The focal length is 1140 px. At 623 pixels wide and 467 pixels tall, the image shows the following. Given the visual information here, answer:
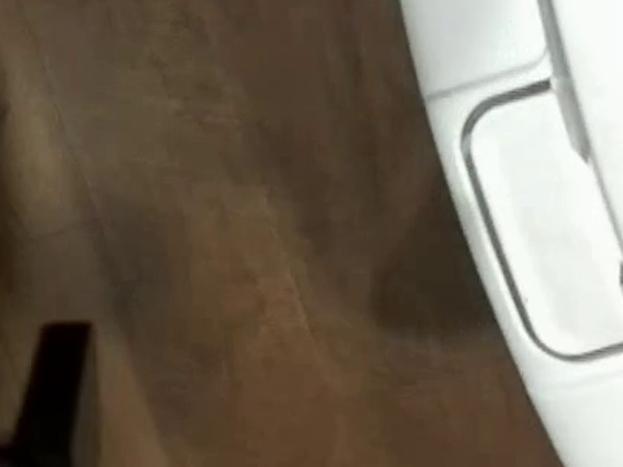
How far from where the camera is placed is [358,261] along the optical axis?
97.3cm

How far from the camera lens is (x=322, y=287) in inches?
38.66

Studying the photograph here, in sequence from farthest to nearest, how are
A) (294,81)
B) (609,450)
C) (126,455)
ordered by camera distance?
(126,455) > (294,81) > (609,450)

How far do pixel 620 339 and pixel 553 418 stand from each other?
3.6 centimetres

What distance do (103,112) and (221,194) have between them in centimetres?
12.7

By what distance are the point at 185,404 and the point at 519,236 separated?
27.27 inches

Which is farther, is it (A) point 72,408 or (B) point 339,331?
(B) point 339,331

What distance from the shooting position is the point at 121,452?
3.411ft

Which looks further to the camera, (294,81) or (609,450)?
(294,81)

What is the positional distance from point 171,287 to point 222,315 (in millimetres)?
52

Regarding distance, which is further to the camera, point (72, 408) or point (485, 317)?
point (485, 317)

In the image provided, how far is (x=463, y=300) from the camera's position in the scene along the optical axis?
96.5cm

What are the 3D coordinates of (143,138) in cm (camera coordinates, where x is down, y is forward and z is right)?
(-8.3, 98.5, -14.7)

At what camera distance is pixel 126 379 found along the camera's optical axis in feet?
3.37

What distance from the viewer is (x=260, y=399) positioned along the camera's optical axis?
1.01 metres

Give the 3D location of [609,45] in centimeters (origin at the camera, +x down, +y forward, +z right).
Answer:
(-5.5, 34.8, 8.7)

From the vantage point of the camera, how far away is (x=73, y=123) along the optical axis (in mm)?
993

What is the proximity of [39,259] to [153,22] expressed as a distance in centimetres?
23.9

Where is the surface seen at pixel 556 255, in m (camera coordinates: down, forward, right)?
(0.007, 0.367, 0.076)

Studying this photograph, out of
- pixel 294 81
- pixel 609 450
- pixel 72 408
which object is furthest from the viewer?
pixel 294 81

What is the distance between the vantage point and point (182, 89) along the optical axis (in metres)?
0.97

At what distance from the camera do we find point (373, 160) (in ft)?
3.14

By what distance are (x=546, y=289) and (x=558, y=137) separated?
0.05 m
